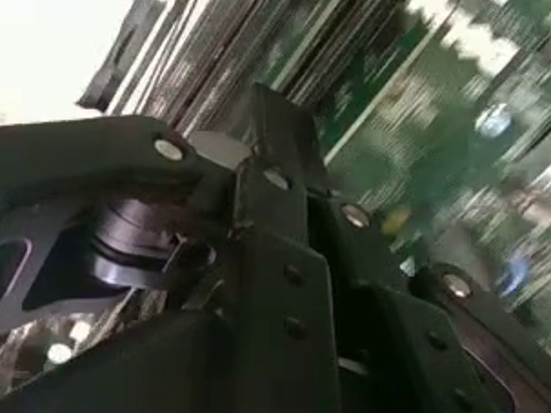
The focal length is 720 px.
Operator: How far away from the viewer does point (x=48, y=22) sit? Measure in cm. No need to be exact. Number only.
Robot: 18
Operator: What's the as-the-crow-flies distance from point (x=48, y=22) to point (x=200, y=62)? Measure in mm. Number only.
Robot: 41
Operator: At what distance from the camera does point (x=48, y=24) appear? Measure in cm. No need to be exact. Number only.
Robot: 18
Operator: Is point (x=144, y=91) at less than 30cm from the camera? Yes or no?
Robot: Yes
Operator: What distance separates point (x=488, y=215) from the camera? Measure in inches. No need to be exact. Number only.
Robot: 9
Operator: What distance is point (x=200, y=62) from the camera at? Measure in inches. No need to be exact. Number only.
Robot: 8
